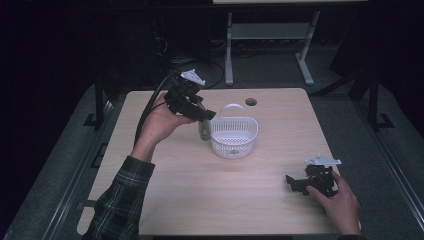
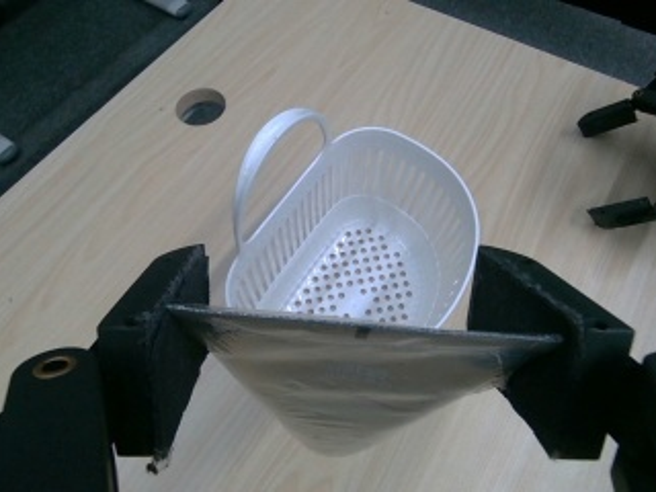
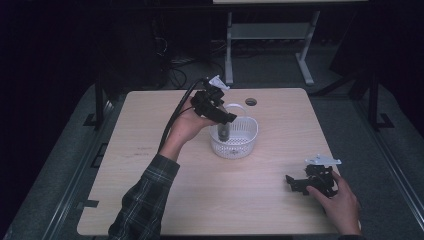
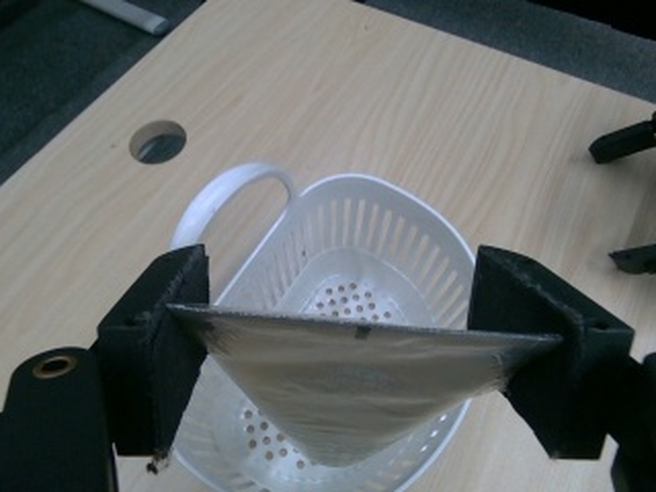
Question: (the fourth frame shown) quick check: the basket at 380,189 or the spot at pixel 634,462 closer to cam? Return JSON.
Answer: {"estimate": "spot at pixel 634,462"}

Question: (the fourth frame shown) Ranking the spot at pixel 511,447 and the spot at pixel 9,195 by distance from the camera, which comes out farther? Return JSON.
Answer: {"estimate": "spot at pixel 9,195"}

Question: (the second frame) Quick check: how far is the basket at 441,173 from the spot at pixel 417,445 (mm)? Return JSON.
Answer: {"estimate_mm": 180}

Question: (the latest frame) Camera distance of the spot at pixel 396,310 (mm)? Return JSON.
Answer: {"estimate_mm": 304}

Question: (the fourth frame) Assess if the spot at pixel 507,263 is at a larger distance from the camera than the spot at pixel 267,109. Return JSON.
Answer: {"estimate": false}

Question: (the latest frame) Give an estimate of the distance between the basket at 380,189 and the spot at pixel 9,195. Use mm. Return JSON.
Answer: {"estimate_mm": 309}

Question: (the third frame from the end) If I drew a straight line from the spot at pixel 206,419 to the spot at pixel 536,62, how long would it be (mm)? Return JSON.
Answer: {"estimate_mm": 461}

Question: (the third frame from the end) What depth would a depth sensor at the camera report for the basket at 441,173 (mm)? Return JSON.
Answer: {"estimate_mm": 285}

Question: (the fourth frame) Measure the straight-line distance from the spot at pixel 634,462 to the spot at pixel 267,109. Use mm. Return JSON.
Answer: {"estimate_mm": 375}

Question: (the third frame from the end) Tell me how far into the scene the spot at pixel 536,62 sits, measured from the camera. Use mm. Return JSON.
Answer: {"estimate_mm": 470}

